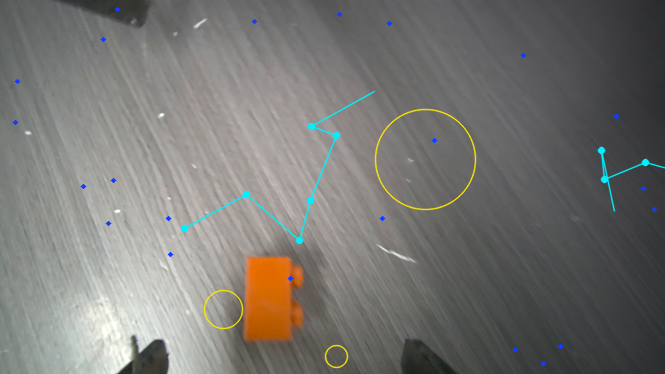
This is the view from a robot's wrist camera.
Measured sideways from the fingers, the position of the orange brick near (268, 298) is 1.2 cm to the left.
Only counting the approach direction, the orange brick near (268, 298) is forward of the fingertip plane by 1.7 cm.
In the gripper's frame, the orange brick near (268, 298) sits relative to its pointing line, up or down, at 0.7 cm up.
